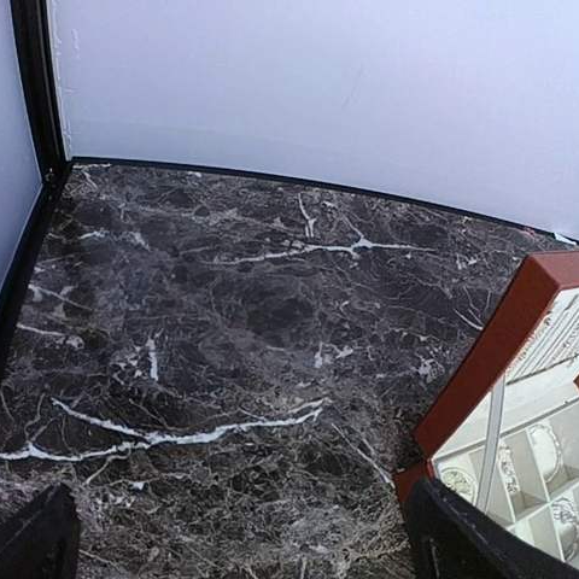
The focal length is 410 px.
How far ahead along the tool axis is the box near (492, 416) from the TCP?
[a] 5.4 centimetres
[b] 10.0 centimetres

b

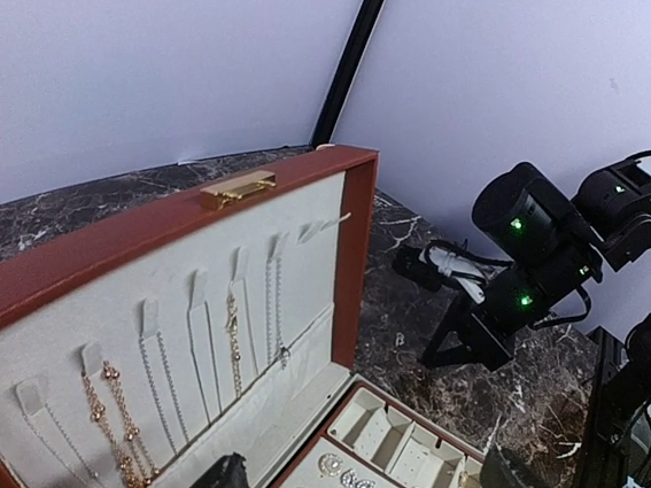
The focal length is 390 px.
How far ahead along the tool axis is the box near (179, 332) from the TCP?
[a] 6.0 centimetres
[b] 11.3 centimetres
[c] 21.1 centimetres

a

